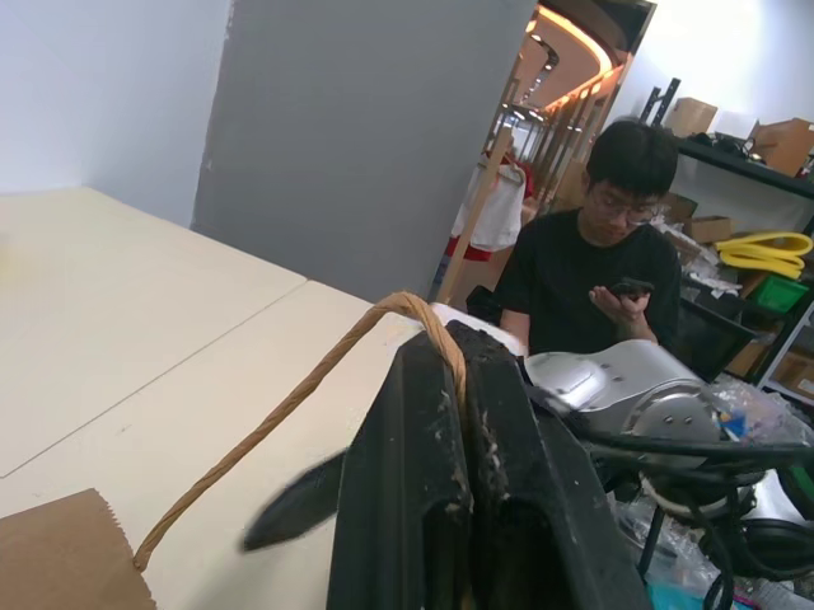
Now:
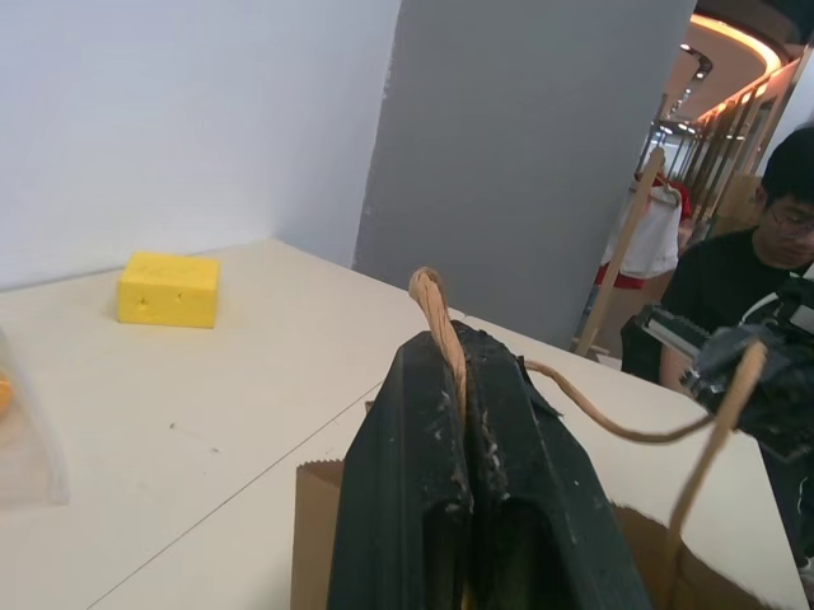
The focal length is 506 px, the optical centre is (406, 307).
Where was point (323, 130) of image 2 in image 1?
[151, 66]
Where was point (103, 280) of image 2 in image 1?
out of view
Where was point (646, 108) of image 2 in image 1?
[493, 86]
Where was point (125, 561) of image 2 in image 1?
out of view
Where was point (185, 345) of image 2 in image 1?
out of view
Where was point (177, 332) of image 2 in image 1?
out of view
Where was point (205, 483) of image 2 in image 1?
out of view
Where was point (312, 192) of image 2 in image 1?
[138, 137]
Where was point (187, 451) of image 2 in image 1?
out of view
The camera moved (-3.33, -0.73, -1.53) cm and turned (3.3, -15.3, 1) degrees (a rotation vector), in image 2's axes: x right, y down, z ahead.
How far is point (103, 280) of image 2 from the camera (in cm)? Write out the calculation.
Same point in image 1: out of view, so can't triangulate
Estimated depth ~ 58.3 cm
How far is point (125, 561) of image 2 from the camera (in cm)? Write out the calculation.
Same point in image 1: out of view, so can't triangulate
Estimated depth ~ 27.8 cm
